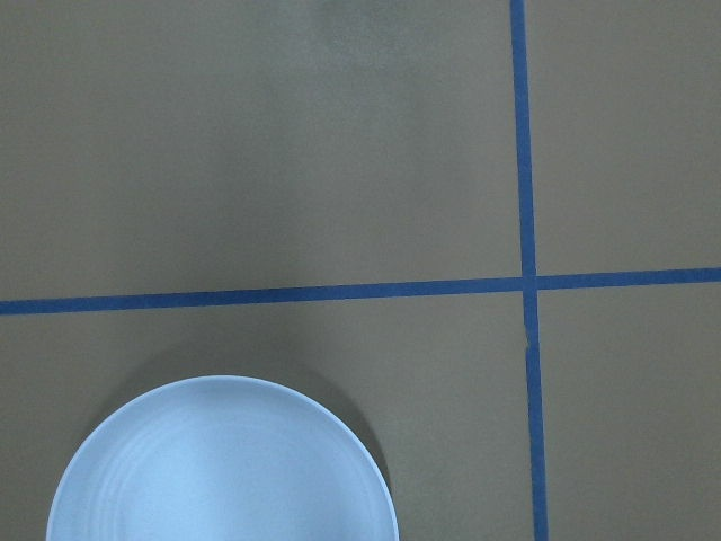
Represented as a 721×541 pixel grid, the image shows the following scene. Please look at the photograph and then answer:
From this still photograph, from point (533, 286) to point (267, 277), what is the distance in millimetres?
187

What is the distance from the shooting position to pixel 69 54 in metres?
0.364

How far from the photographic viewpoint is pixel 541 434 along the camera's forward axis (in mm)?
366

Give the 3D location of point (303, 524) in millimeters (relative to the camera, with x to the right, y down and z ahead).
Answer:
(-40, 177, 360)

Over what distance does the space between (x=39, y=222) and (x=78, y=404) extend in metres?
0.129

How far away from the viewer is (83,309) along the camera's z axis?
363mm

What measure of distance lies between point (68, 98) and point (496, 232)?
0.315m

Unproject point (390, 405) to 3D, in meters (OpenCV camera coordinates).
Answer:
(0.020, 0.096, 0.367)

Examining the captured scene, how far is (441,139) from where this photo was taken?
367 mm

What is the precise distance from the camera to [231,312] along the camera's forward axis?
14.39 inches

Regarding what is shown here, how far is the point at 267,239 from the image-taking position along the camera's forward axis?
14.38 inches

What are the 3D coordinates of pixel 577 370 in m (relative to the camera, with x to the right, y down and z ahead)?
(0.152, 0.071, 0.367)

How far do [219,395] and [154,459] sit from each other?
6.5 cm

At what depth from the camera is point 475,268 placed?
367mm

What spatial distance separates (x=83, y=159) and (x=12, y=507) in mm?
248

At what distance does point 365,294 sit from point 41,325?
8.94 inches

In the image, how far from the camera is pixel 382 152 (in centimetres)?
36.7

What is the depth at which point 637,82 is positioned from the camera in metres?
0.369
